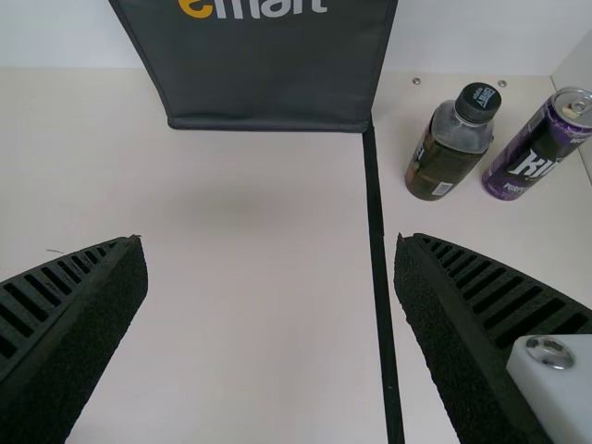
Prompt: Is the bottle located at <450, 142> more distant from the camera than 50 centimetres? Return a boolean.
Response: False

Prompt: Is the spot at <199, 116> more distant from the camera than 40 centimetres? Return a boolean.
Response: True

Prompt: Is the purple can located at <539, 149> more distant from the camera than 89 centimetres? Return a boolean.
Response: False

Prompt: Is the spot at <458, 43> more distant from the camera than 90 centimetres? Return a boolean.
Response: False

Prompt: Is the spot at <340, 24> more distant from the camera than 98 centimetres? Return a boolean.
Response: False

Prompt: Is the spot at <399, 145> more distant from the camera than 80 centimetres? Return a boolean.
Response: False

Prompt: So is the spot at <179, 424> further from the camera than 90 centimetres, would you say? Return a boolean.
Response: False

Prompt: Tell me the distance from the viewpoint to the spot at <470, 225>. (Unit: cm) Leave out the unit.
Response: 48.1

